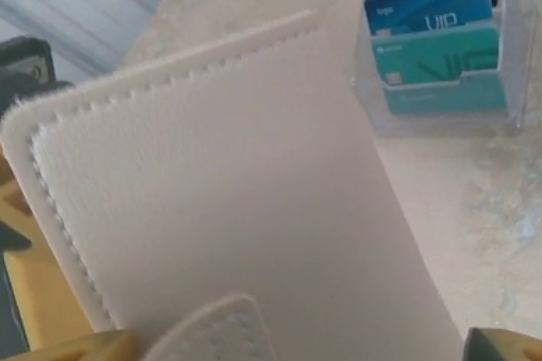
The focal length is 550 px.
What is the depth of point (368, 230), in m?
0.097
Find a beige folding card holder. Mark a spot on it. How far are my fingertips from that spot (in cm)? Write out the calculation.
Where the fingertips would meet: pixel (304, 354), depth ≈ 9.4 cm
Beige folding card holder: pixel (209, 180), depth ≈ 8.8 cm
Ahead = object depth - fingertip depth = 8.8 - 9.4 = -0.6 cm
Right of the fingertips ≈ -1.5 cm
Down from the fingertips ≈ -3.0 cm
Straight-line distance = √(ahead² + right² + down²) = √((-0.6)² + (-1.5)² + (-3.0)²) = 3.4 cm
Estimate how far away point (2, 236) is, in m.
0.115
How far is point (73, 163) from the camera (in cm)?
8.0
